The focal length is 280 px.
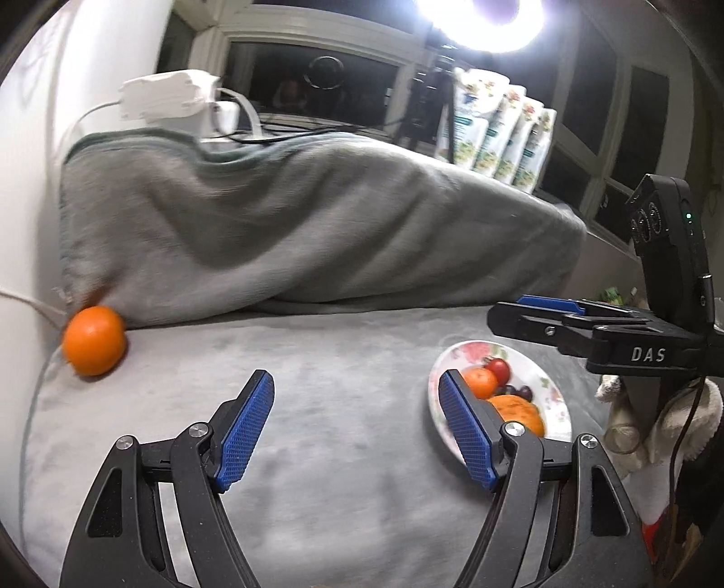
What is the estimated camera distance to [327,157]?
240 millimetres

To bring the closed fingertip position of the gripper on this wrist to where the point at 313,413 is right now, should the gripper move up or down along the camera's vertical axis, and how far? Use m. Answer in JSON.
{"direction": "down", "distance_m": 0.063}

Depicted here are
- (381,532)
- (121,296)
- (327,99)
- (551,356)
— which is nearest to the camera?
(381,532)

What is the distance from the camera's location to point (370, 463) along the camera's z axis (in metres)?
0.199

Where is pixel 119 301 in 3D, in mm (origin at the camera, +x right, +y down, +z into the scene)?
(-252, 1, 215)

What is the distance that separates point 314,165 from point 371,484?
0.921 feet

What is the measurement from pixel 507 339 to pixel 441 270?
15.1 cm

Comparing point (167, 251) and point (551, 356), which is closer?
point (167, 251)

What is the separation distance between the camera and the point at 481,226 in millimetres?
334

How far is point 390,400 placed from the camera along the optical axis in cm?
25.4

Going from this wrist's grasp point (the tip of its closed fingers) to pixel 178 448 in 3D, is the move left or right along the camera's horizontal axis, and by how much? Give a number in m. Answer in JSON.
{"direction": "left", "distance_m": 0.052}

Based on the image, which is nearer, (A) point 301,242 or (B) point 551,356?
(A) point 301,242

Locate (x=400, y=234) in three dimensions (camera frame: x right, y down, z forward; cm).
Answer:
(4.8, -7.3, 30.2)

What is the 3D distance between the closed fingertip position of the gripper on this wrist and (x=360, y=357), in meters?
0.163

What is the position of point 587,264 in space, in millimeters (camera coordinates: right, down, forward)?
(554, -88, 496)

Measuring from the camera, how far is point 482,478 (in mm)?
63

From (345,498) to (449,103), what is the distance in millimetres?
487

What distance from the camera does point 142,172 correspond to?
0.601ft

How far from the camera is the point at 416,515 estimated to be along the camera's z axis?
0.164m

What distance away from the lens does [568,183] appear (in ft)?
4.186

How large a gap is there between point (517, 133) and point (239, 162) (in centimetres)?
55.5

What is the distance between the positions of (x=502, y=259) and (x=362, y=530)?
40.0 cm

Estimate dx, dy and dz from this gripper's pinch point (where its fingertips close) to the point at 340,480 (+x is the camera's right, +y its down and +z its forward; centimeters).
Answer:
(-1.3, 10.4, 5.2)

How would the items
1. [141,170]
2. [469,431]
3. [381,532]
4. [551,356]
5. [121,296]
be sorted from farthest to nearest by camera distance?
[551,356] → [121,296] → [141,170] → [381,532] → [469,431]

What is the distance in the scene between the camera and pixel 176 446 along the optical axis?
0.062 metres

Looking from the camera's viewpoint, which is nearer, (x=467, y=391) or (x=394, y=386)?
(x=467, y=391)

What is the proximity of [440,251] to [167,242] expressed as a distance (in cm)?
31.3
